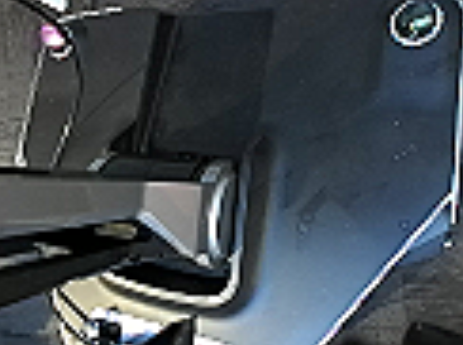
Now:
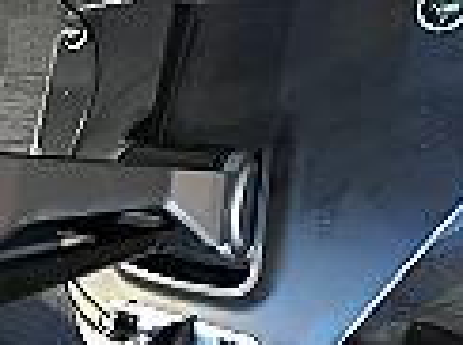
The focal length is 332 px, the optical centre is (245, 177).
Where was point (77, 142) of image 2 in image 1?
[62, 150]
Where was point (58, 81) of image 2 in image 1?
[43, 91]
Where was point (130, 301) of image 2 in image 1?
[111, 308]
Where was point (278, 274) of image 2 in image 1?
[258, 282]
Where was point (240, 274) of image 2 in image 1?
[221, 282]
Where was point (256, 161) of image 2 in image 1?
[234, 172]
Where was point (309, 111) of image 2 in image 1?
[287, 122]
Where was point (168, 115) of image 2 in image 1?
[151, 126]
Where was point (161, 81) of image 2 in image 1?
[144, 91]
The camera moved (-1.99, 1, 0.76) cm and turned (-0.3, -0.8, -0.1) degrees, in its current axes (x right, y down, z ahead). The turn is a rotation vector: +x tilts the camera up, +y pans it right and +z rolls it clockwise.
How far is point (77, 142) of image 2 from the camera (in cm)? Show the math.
In image 1: (62, 150)
Lens distortion: small
Without the rotation = (62, 150) rotated by (0.3, 0.8, 0.1) degrees = (68, 148)
Parallax in x = 68 − 77 = -9 px, too small to triangulate
Depth by eye ≈ 53.1 cm
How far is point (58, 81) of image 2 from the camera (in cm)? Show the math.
In image 1: (43, 91)
Lens distortion: small
Without the rotation = (43, 91) rotated by (0.3, 0.8, 0.1) degrees = (49, 90)
Parallax in x = 49 − 58 = -9 px, too small to triangulate
Depth by eye ≈ 56.3 cm
